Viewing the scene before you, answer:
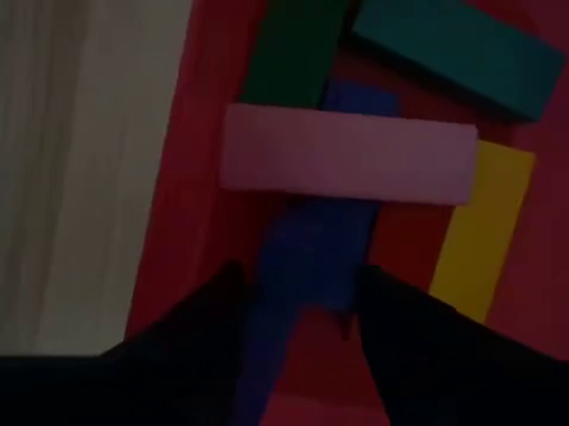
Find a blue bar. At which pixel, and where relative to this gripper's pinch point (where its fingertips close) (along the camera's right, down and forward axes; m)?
(305,268), offset (0.000, -0.004, 0.001)

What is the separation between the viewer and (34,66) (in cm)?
12.7

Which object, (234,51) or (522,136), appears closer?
(234,51)

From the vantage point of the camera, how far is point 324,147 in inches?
4.20

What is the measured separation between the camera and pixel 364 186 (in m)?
0.109

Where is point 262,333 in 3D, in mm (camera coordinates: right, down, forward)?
(-6, 35, 111)

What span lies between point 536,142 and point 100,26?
0.161 m

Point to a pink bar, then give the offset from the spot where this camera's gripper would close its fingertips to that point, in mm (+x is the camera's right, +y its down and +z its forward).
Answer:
(350,154), offset (12, -36, -2)

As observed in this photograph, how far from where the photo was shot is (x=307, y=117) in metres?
0.105

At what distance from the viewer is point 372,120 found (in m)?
0.107

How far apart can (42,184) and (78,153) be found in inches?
0.67

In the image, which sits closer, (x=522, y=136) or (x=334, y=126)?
(x=334, y=126)

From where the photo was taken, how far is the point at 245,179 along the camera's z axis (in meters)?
0.105

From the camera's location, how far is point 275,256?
0.356ft

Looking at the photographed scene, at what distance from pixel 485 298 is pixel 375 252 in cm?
4.5

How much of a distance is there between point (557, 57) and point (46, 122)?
17.5 cm

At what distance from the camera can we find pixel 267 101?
11.5cm

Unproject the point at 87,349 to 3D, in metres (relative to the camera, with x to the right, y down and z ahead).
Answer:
(-0.074, 0.052, 0.140)
